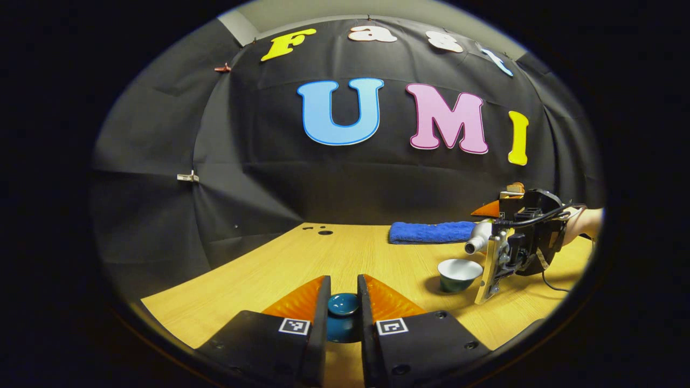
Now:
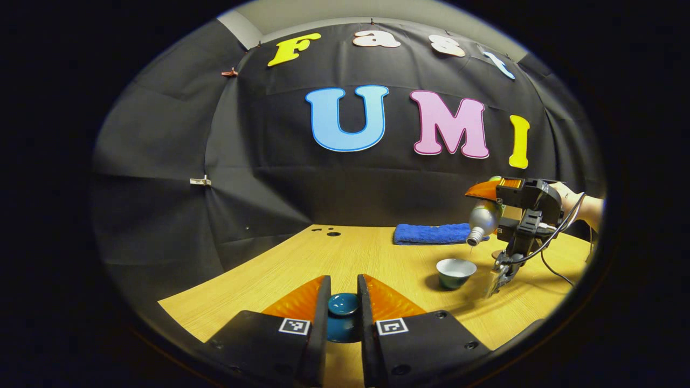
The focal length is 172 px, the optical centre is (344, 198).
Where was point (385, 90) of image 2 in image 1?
[380, 83]
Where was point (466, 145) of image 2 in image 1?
[464, 139]
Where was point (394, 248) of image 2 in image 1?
[390, 247]
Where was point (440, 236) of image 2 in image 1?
[438, 235]
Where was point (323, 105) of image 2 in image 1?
[315, 98]
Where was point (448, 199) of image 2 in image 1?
[445, 196]
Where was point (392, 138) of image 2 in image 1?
[387, 132]
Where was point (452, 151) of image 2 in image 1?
[449, 145]
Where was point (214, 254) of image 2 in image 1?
[201, 253]
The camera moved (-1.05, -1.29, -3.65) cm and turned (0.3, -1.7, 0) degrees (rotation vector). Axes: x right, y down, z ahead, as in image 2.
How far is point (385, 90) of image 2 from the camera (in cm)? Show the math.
In image 1: (380, 83)
Lens distortion: too large to triangulate
Depth by eye ≈ 56.7 cm
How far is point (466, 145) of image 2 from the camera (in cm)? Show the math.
In image 1: (464, 139)
Lens distortion: too large to triangulate
Depth by eye ≈ 56.4 cm
